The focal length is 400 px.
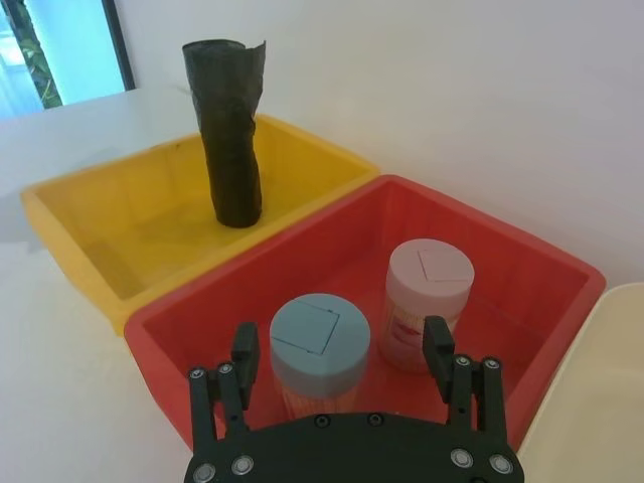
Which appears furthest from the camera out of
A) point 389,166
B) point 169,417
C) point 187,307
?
point 389,166

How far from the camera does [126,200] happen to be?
36.8 cm

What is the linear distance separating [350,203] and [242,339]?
16.8cm

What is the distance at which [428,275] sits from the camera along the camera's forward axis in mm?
220

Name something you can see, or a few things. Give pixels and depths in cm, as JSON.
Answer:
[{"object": "blue-capped jar", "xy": [320, 350], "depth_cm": 17.9}]

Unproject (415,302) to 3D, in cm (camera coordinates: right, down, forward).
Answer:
(5.2, 3.3, 21.6)

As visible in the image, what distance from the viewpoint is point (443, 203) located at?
297 millimetres

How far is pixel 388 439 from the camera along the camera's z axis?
106mm

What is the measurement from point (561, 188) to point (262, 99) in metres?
0.362

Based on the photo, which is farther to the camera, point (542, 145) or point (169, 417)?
point (542, 145)

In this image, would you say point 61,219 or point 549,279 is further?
point 61,219

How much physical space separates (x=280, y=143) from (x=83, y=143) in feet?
1.003

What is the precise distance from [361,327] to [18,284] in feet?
1.005

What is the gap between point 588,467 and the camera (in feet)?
0.714

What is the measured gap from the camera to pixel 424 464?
0.325 feet

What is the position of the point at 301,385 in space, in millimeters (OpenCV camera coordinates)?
(-8, 65, 178)

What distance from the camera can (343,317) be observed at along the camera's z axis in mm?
192

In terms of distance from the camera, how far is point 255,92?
31.2 centimetres
